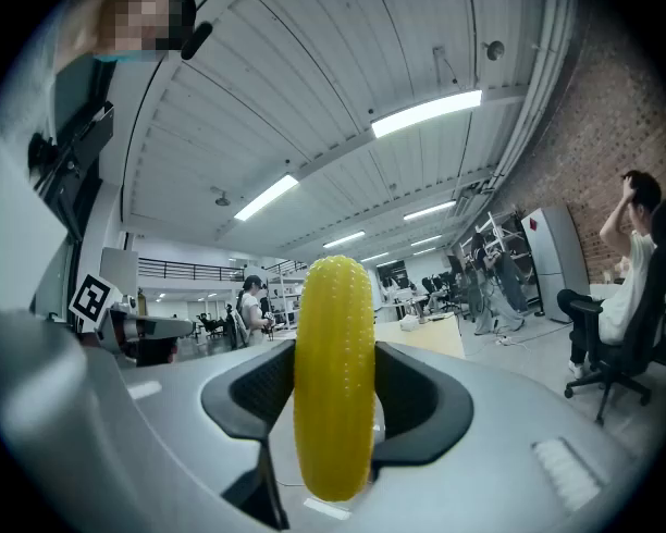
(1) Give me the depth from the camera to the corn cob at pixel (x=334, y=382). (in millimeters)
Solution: 75 mm
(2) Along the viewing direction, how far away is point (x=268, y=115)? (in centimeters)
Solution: 121.6 cm
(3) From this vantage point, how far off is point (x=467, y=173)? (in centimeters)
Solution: 252.0 cm
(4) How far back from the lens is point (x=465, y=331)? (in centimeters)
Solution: 242.2 cm
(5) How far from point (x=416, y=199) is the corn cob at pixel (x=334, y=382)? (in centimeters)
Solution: 375.9 cm
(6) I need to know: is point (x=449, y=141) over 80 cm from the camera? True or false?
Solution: true
